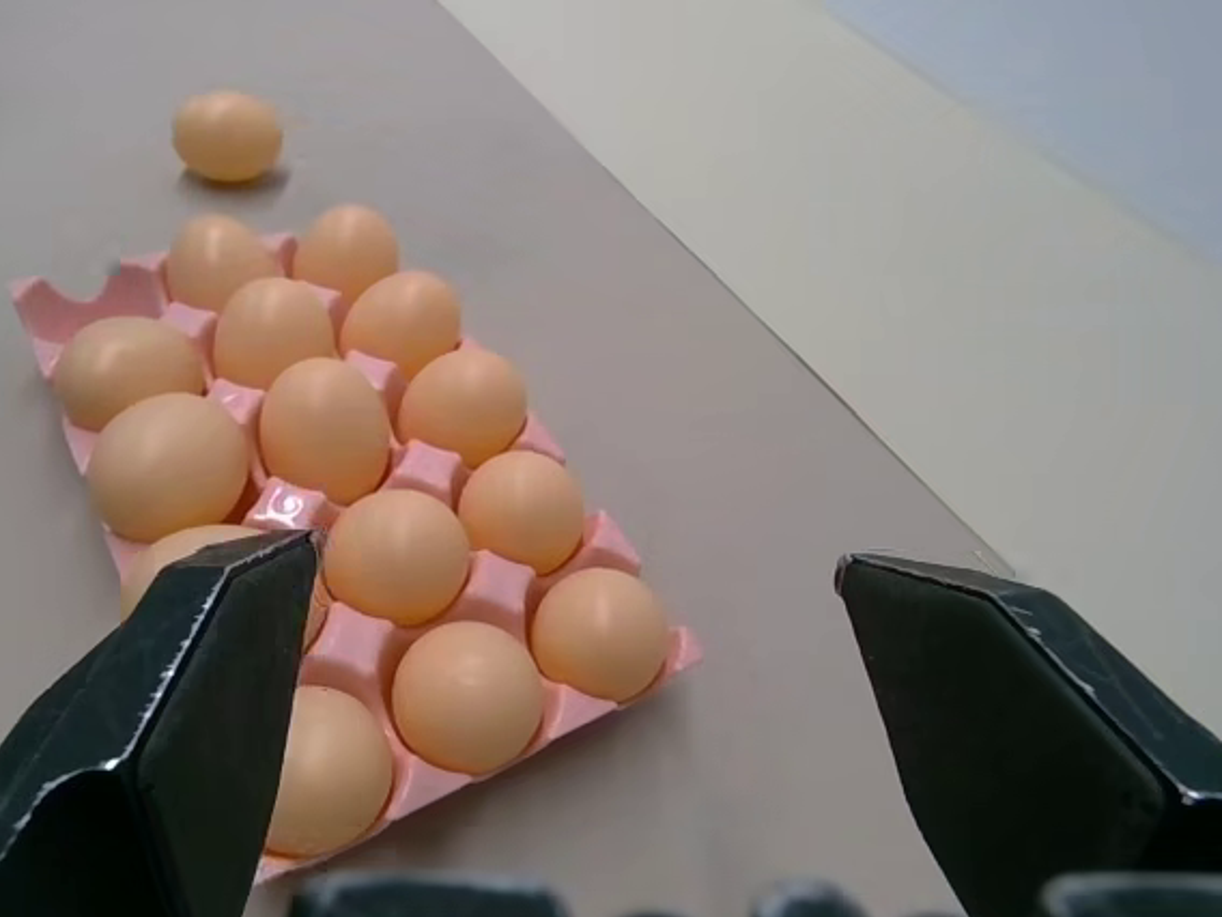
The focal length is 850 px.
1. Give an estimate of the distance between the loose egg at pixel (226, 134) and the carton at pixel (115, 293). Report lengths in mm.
approx. 119 millimetres
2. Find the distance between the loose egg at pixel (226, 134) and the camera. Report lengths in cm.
approx. 38.8 centimetres
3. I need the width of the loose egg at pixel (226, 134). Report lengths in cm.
approx. 5.0 centimetres
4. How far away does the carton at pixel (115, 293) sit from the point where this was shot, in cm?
approx. 31.5 centimetres
